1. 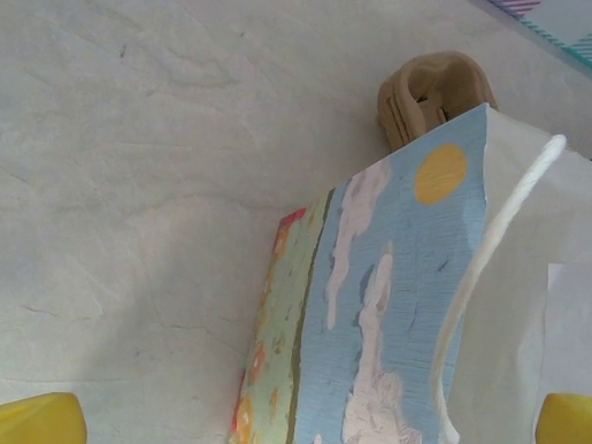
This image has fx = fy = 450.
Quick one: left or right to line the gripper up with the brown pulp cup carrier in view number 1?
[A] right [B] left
[A] right
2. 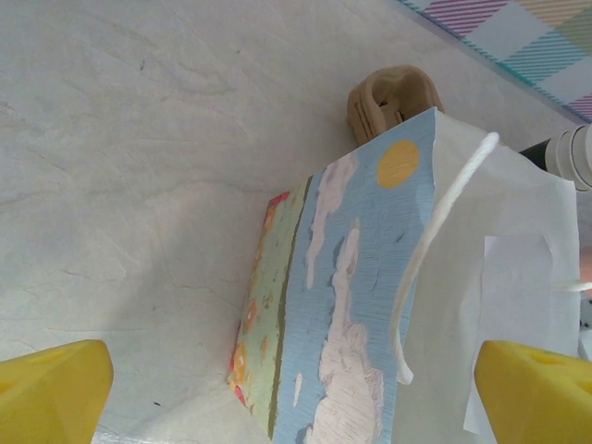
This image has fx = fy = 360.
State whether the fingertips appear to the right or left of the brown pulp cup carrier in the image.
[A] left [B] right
[A] left
